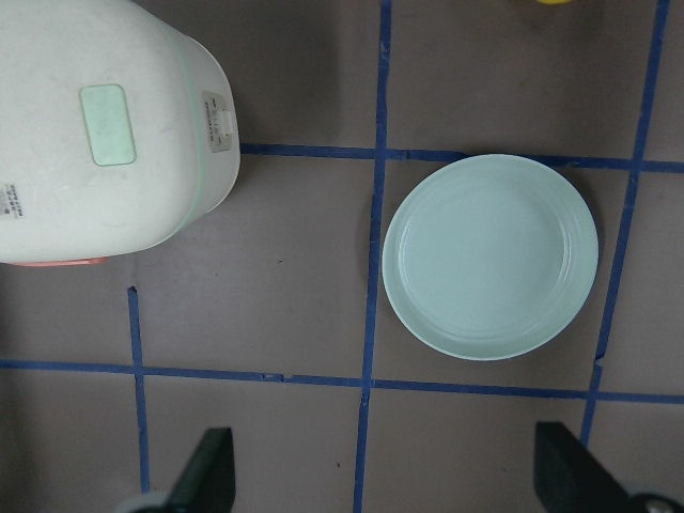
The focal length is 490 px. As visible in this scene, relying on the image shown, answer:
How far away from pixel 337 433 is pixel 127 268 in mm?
286

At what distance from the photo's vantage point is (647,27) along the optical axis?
1.421ft

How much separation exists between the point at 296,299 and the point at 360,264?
76 mm

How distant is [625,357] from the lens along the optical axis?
0.514 m

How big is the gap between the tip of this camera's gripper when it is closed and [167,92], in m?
0.236

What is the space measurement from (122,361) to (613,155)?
542mm

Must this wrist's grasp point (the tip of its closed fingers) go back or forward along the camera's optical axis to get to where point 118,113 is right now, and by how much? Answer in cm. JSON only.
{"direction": "forward", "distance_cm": 12.6}

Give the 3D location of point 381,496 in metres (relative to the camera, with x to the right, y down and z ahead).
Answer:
(0.037, 0.280, 0.568)

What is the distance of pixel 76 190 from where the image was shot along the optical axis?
0.298 m

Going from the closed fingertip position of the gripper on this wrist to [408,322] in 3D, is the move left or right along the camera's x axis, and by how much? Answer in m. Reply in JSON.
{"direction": "right", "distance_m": 0.049}

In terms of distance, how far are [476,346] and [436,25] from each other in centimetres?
30.9

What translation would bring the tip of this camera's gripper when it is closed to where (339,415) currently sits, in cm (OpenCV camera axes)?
(-2.1, 11.8, 38.3)

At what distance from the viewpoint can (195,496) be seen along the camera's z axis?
0.111 metres

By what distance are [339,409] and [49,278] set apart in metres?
0.336

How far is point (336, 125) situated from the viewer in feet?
1.522

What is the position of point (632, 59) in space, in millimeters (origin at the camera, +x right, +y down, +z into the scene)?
(254, -174, 440)

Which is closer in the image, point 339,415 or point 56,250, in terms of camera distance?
point 56,250

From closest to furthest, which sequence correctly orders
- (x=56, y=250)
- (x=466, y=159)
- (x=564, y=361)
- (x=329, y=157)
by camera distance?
(x=56, y=250), (x=466, y=159), (x=329, y=157), (x=564, y=361)

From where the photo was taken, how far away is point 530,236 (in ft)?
1.564

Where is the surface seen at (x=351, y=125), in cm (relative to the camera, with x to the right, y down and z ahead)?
(0.2, -12.0, 46.4)

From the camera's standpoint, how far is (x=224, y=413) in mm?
547

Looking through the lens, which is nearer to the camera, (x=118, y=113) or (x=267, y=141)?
(x=118, y=113)

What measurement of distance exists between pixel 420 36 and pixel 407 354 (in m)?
0.311

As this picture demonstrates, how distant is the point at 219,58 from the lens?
452 millimetres

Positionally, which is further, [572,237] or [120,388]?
[120,388]

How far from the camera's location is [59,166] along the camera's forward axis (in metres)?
0.294

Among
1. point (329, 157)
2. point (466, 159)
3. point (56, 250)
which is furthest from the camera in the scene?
point (329, 157)
